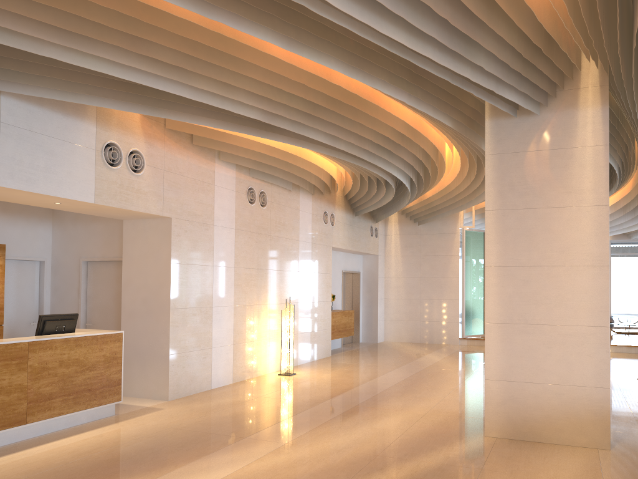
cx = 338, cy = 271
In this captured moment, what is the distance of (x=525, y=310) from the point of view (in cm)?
597

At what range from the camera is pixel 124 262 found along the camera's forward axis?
26.9 feet

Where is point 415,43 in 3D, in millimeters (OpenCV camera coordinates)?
(609, -1799, 4363)

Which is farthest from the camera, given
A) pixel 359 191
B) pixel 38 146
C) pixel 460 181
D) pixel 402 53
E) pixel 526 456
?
pixel 359 191

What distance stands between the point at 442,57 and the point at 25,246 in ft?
23.4

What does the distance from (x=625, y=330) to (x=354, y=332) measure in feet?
30.8

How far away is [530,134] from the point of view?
601 centimetres

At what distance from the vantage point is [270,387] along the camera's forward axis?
29.5 ft

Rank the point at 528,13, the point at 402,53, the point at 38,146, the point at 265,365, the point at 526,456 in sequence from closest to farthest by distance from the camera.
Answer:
the point at 402,53
the point at 528,13
the point at 526,456
the point at 38,146
the point at 265,365

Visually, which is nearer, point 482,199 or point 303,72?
point 303,72

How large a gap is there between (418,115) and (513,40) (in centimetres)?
286

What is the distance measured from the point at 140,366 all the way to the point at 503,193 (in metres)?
5.54

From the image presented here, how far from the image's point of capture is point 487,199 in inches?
243

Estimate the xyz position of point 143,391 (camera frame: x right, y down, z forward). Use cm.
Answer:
(-281, 174, 798)

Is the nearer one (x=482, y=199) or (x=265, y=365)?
(x=265, y=365)

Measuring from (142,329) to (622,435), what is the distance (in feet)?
20.9

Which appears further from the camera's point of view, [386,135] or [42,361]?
[386,135]

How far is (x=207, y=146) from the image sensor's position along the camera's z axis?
8.46 metres

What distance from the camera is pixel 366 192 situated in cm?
1231

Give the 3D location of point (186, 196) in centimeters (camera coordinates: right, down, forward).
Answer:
(-224, -110, 818)

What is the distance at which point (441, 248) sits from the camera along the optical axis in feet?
53.5

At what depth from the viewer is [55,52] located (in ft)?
15.0

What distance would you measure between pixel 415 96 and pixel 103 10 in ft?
9.87
